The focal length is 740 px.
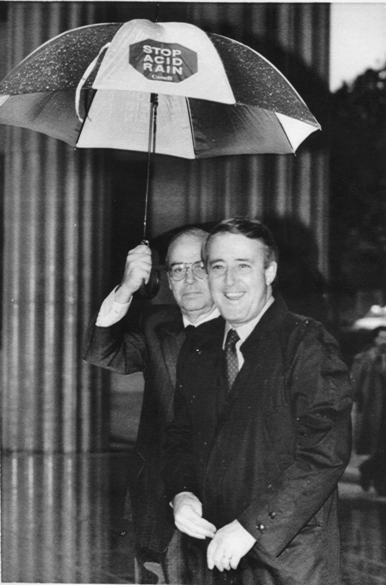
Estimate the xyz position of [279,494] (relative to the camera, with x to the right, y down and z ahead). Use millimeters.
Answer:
(408, 955, 3496)

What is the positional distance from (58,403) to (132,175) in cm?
149

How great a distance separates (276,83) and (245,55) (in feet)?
0.71

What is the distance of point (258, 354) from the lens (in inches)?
149

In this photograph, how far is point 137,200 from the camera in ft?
14.6

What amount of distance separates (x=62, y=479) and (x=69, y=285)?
120 centimetres

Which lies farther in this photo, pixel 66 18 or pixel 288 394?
pixel 66 18

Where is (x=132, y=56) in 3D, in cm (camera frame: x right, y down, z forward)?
(-30, -116, 365)

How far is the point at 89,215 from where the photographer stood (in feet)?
15.0

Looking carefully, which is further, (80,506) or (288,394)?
(80,506)

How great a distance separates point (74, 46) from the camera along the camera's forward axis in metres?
3.82

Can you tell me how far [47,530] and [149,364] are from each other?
1256mm

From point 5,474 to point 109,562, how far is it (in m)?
0.84

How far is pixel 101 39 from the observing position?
150 inches

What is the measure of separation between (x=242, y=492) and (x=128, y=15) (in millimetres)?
2850

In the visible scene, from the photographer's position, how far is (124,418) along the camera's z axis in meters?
4.45

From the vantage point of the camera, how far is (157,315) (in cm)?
414

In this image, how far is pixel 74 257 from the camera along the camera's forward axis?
4598 millimetres

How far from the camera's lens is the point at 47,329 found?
4.62 meters

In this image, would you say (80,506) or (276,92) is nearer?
(276,92)

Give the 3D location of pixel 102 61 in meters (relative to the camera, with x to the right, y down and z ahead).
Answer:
(-0.44, -1.13, 3.62)
